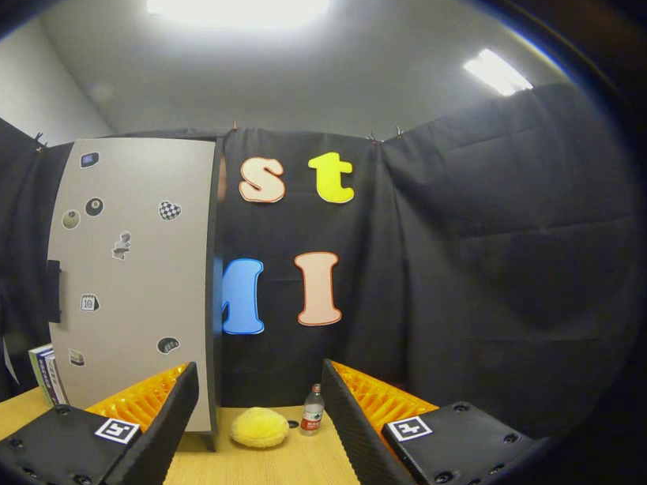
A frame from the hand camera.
distance camera to pixel <351, 281>:
1.02 m
nearer the camera, pixel <468, 223> or pixel <381, 216>:
Pixel <468, 223>
distant one of pixel <306, 76>, pixel <239, 116>:
Pixel <239, 116>
depth order pixel <71, 269> vs pixel <152, 101> - farther:
Pixel <152, 101>
pixel <381, 216> to pixel <468, 223> straight line:
0.37 m
